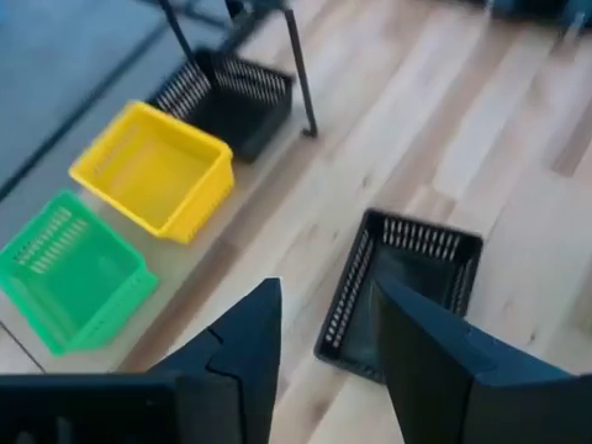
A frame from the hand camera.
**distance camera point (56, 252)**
44.6 centimetres

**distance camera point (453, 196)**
45.0 centimetres

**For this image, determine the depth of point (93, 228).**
46.2 centimetres

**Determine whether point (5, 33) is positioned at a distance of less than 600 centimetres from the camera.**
yes

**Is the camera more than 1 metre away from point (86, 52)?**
yes

